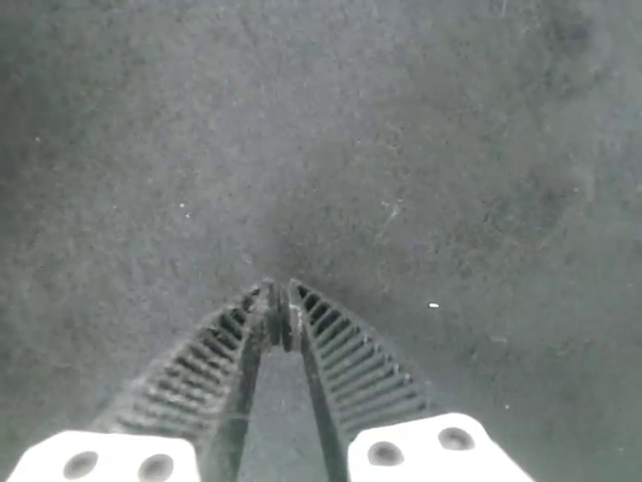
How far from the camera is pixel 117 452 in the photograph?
0.236 ft

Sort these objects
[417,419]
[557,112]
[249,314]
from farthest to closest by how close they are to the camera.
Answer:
[557,112]
[249,314]
[417,419]

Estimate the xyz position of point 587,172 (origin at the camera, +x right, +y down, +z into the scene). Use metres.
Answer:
(0.078, -0.018, 0.132)

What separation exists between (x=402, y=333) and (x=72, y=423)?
98 mm

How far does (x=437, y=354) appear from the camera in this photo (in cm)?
13.4

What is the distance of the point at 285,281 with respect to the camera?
130mm

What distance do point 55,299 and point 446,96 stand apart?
0.123 meters

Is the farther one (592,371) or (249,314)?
(592,371)

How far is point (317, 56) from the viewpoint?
0.125 meters

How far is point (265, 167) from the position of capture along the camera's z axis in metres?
0.127

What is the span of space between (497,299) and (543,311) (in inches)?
0.57

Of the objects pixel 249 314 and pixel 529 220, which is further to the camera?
pixel 529 220

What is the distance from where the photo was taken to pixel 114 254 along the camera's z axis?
127 millimetres

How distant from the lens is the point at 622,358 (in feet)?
0.450

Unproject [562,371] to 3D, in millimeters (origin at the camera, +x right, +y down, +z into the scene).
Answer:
(74, 41, 137)

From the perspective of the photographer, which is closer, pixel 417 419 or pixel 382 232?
pixel 417 419

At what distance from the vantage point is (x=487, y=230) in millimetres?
132

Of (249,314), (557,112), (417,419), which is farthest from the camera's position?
(557,112)

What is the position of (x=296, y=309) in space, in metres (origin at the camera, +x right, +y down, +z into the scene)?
(-0.005, 0.019, 0.113)

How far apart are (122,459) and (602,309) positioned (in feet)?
0.434

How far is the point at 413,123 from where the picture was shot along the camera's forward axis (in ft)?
0.421

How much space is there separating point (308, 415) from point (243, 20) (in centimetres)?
11.2
